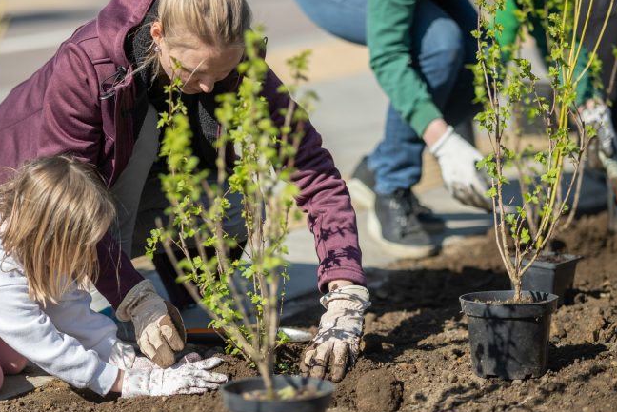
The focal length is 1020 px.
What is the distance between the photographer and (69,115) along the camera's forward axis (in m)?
3.06

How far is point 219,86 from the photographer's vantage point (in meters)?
3.19

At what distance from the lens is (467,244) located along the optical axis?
16.0 ft

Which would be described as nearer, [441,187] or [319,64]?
[441,187]

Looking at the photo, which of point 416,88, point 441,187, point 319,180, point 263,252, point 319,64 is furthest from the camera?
point 319,64

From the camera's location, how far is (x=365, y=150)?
254 inches

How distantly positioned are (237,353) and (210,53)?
94cm

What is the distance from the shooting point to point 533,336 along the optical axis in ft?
9.92

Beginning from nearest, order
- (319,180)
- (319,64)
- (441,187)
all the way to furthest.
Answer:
(319,180)
(441,187)
(319,64)

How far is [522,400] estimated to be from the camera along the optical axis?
2968mm

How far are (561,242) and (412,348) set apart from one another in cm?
144

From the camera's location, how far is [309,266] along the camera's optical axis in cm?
456

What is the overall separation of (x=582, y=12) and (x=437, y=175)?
157 centimetres

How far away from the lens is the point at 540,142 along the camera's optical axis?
21.2 feet

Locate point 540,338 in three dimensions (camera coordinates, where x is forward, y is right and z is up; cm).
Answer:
(304, 68, -39)

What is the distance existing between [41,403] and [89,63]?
1.04 meters

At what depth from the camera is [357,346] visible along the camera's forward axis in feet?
10.3

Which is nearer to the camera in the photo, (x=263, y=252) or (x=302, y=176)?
(x=263, y=252)

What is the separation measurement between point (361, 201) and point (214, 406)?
242cm

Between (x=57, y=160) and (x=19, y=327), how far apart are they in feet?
1.63

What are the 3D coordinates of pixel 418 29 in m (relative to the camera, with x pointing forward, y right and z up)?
(4.44, 0.48, 0.77)

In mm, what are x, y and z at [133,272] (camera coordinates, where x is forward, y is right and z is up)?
(3257, -560, -214)

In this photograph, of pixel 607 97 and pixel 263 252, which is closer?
pixel 263 252
